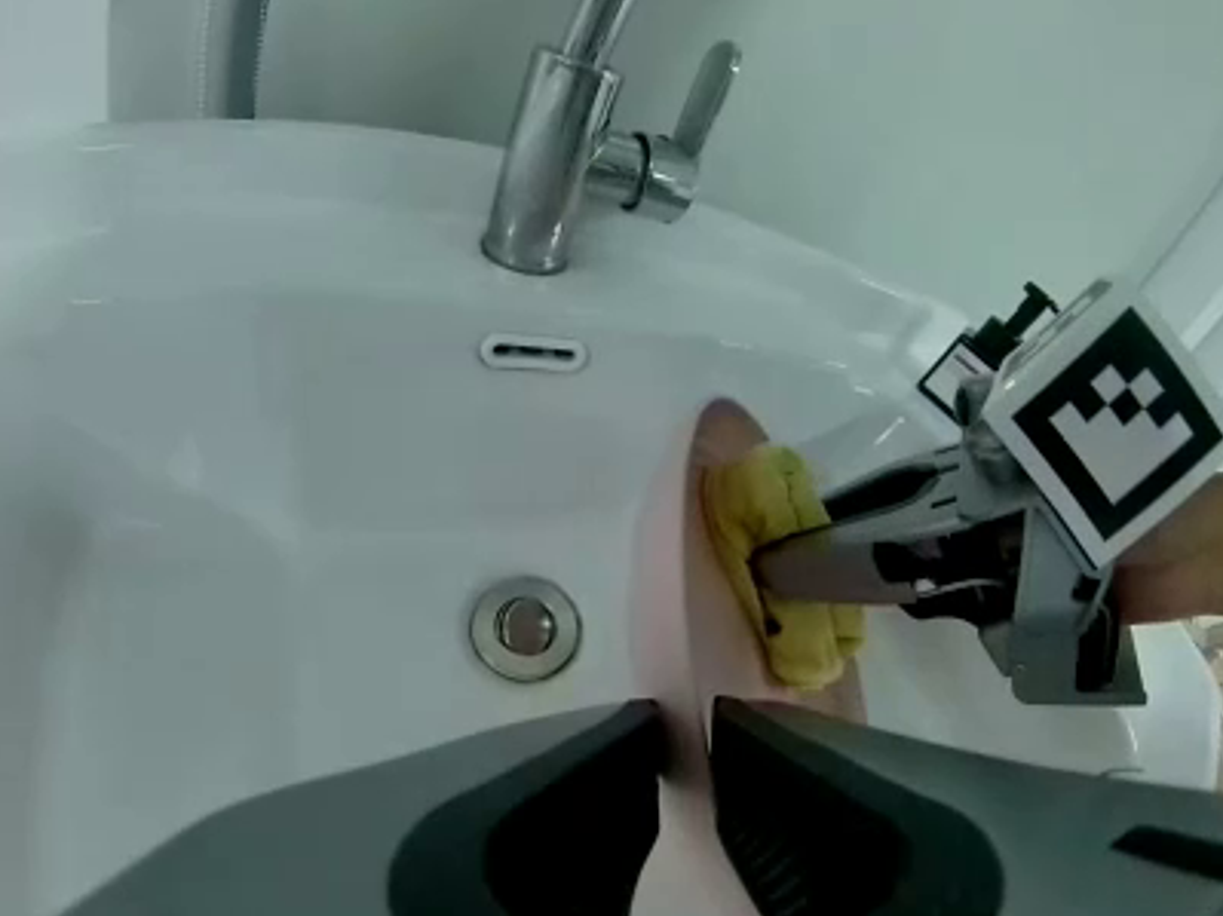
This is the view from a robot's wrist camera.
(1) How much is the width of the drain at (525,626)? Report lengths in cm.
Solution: Close to 6.1 centimeters.
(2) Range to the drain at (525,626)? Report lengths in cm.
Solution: Roughly 25.1 centimeters from the viewpoint.
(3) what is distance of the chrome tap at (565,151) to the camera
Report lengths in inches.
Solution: It's roughly 7.4 inches from the lens.
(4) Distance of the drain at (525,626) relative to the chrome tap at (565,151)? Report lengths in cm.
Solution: About 24.9 centimeters.
